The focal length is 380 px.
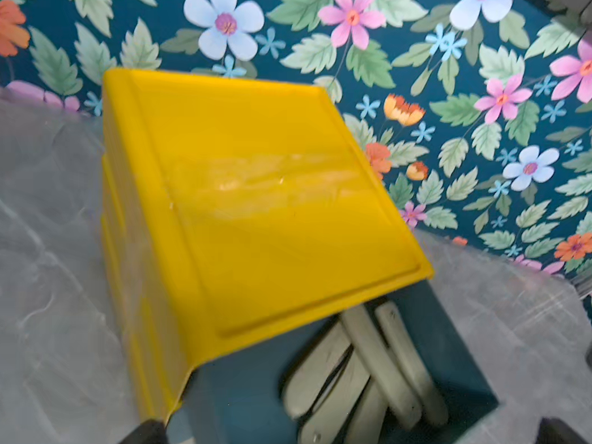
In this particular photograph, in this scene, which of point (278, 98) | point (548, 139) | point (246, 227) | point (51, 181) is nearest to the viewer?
point (246, 227)

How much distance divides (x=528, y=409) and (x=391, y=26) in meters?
0.544

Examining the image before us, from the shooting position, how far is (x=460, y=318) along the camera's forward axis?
1.885 ft

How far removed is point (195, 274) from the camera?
0.215 m

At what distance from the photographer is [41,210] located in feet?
1.498

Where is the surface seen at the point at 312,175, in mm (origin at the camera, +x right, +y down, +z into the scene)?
(14, -33, 290)

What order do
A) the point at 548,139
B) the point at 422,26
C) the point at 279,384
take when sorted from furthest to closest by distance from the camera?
the point at 548,139 → the point at 422,26 → the point at 279,384

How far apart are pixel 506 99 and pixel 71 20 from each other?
1.814 ft

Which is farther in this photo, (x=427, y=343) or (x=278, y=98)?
(x=278, y=98)

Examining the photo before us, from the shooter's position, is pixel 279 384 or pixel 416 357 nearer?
pixel 279 384

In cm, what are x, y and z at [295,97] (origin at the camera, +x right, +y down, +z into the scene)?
(0.2, -10.3, 33.9)

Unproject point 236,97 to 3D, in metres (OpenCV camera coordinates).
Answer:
(-0.043, -0.090, 0.309)

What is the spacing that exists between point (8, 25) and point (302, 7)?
333 millimetres

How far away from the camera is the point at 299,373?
26.1 cm

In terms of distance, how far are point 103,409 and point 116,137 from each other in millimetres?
235

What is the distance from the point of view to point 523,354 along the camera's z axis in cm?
58.1

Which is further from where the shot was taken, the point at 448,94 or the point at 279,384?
the point at 448,94

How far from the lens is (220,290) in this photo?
0.214 m

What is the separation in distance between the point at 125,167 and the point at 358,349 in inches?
7.72

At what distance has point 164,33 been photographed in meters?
0.485

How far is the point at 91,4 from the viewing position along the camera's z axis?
47.0 centimetres

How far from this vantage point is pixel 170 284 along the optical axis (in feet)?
0.696
